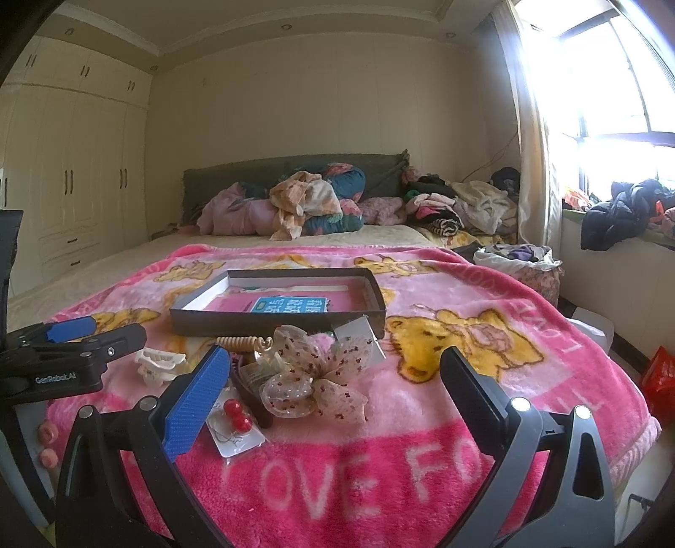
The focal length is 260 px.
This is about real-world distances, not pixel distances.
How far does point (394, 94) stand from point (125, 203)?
9.972 ft

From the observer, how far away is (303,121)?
215.5 centimetres

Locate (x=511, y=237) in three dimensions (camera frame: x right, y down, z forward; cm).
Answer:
(124.6, -28.3, 151.0)

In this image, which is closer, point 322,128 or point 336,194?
point 336,194

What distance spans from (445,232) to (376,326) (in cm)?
149.2

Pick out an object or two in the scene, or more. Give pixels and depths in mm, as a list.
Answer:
- grey upholstered headboard (253, 177): 2142 mm

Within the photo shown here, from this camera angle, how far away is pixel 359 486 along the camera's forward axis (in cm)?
13.6

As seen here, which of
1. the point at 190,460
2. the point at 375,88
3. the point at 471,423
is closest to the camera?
the point at 471,423

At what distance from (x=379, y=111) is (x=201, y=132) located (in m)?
1.855

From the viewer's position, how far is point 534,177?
1303 millimetres

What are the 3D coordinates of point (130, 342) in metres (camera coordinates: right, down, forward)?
(-0.136, 0.044, 0.128)

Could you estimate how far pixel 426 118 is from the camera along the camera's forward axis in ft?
6.807

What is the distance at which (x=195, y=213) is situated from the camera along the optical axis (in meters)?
2.174

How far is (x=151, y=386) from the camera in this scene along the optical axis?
0.714 feet

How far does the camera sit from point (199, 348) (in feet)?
0.951

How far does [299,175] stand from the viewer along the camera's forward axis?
4.813ft

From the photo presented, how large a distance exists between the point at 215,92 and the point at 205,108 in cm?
21.3

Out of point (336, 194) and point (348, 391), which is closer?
point (348, 391)
